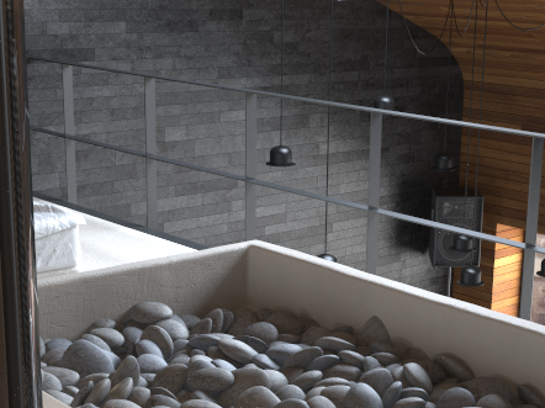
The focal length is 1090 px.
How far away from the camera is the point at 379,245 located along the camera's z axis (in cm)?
1012

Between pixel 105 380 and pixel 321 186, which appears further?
pixel 321 186

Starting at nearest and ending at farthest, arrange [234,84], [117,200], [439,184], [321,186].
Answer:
[117,200], [234,84], [321,186], [439,184]

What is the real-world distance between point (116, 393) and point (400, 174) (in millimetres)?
7498

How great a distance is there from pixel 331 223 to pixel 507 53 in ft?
7.23

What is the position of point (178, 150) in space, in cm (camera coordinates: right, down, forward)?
(-71, -40, 846)

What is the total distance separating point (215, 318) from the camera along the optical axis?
12.0ft

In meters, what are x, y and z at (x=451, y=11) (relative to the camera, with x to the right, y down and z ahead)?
(1.42, -1.52, 8.65)

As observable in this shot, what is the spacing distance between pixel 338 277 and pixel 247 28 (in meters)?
5.39

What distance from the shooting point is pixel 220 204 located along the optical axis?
8.81 m

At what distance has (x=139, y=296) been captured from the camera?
3635 mm

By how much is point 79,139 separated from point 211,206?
179 cm

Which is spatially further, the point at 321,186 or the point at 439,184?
the point at 439,184

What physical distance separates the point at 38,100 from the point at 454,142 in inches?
176

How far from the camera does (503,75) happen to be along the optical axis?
10089 millimetres

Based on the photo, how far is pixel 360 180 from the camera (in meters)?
9.82

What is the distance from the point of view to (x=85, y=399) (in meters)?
2.87

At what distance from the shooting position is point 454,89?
10447mm

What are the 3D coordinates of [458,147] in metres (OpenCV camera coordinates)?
(1.82, -0.56, 10.64)

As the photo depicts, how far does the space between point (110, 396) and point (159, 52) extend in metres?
5.59

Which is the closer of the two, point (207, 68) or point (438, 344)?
point (438, 344)

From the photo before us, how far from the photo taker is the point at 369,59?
9638 millimetres

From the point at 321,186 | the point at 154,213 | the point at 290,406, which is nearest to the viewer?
the point at 290,406
